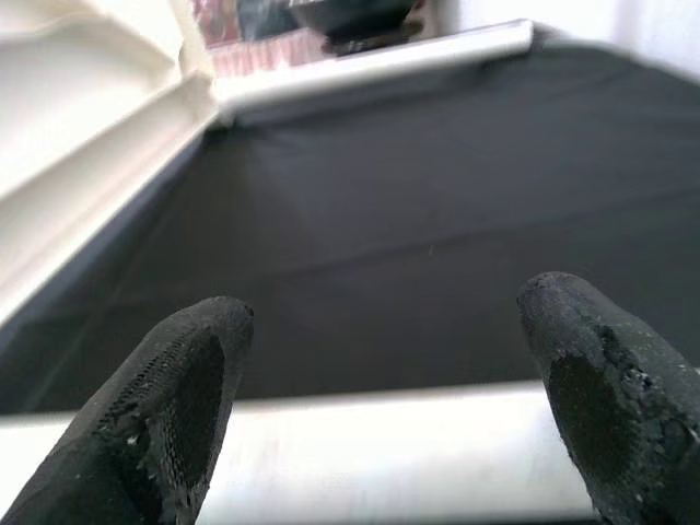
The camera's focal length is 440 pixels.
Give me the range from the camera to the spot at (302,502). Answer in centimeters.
14.2 centimeters
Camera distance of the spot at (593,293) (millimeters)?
81 millimeters
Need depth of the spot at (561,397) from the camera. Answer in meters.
0.080 meters
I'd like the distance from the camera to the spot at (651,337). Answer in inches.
2.6 inches
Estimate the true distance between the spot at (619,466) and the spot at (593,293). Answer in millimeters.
30 millimeters
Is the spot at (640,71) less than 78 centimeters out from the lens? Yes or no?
yes
